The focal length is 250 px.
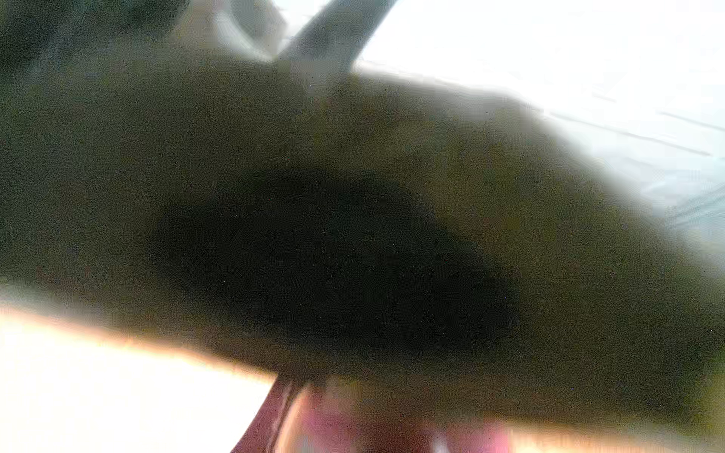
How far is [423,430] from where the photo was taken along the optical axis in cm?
6.9

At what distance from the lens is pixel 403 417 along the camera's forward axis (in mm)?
74

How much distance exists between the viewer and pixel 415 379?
0.257ft

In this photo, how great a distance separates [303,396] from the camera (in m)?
0.078

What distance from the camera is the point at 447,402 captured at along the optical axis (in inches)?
3.63

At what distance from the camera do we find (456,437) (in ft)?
0.206
